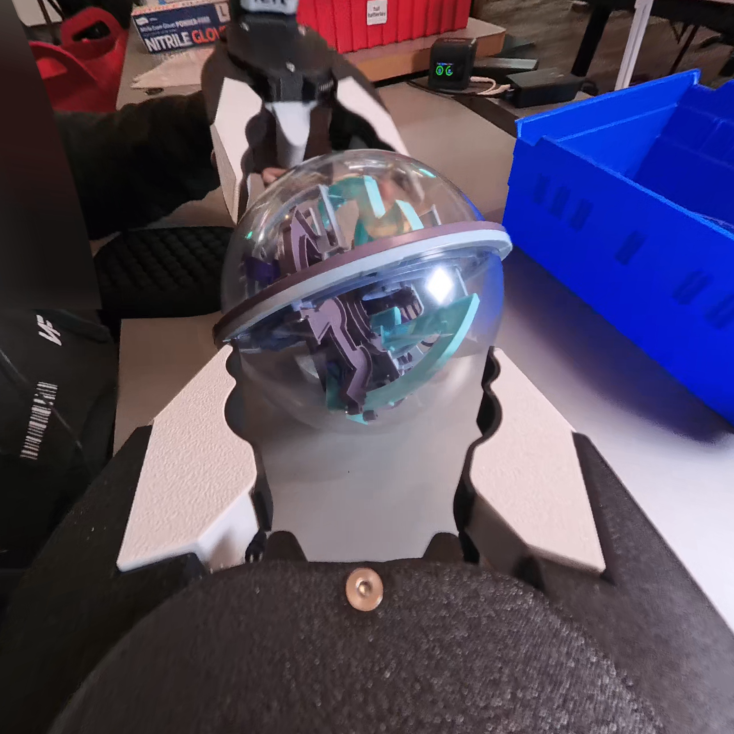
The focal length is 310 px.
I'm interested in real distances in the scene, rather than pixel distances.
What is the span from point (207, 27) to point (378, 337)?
1024mm

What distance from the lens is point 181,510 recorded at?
64 millimetres

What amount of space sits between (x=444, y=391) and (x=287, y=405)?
7.9cm

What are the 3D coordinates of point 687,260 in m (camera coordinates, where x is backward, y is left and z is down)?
(-0.198, -0.200, -0.067)

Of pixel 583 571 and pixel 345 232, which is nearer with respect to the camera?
pixel 583 571

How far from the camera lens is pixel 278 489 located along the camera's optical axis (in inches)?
8.39

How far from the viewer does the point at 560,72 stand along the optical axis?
53.0 centimetres

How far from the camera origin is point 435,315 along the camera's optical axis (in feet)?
0.434

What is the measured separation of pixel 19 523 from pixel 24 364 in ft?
0.326

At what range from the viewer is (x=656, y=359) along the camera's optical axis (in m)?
0.247

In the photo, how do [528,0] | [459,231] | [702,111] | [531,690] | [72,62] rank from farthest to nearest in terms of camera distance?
[528,0] > [72,62] > [702,111] > [459,231] > [531,690]

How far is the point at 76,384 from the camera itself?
9.44 inches

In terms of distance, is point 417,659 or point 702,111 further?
point 702,111

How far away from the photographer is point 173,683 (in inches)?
1.58

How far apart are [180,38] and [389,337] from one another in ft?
3.398

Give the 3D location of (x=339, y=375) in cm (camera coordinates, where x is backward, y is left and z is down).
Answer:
(-13.7, 1.2, 0.4)

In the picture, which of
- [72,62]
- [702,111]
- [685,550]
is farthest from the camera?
[72,62]

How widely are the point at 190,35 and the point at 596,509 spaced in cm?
111.6

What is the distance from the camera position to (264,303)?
0.116 m

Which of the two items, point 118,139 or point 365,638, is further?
point 118,139

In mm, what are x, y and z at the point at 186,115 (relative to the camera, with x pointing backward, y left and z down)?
(-290, 167, -232)

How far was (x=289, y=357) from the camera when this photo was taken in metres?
0.137

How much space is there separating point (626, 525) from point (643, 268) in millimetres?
240
